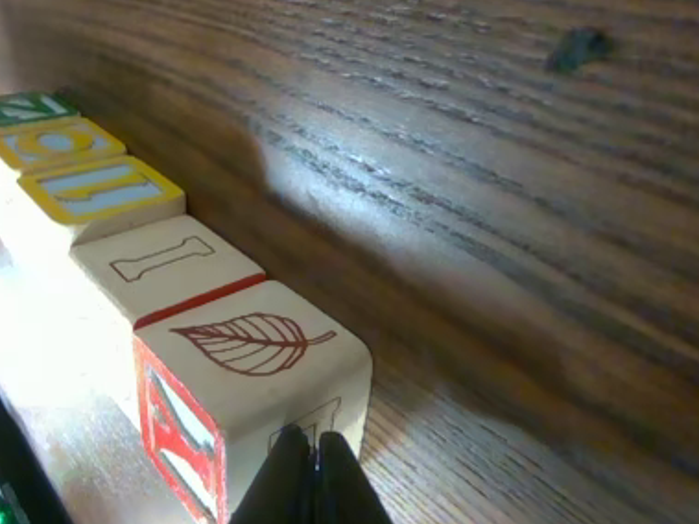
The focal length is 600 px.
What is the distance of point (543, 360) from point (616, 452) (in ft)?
0.043

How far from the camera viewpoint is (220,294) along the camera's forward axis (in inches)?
4.32

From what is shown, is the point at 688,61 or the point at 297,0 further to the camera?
the point at 297,0

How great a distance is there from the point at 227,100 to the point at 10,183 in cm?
6.2

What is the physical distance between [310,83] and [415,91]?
22mm

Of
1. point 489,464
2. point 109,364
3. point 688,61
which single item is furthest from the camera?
point 109,364

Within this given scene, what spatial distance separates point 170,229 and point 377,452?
2.48 inches

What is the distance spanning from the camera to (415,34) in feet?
0.252

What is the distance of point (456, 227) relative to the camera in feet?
0.268

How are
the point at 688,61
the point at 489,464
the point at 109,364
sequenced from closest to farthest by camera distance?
the point at 688,61
the point at 489,464
the point at 109,364

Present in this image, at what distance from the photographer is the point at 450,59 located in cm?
7.4

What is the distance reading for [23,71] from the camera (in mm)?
201

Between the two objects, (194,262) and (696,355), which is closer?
(696,355)

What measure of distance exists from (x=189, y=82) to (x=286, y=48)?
34 mm

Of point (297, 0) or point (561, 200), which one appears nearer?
point (561, 200)

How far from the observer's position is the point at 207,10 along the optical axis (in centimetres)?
10.9

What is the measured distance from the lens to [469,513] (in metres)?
0.097

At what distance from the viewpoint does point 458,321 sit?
8.7cm

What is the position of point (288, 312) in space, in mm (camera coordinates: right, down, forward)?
(-11, 9, 108)

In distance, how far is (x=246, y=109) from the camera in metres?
0.109

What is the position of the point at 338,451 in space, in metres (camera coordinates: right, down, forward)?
(-0.002, 0.026, 0.084)

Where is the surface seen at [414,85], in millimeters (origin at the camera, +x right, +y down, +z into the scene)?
(8, -23, 79)

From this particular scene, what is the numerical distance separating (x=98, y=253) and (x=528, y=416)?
85mm
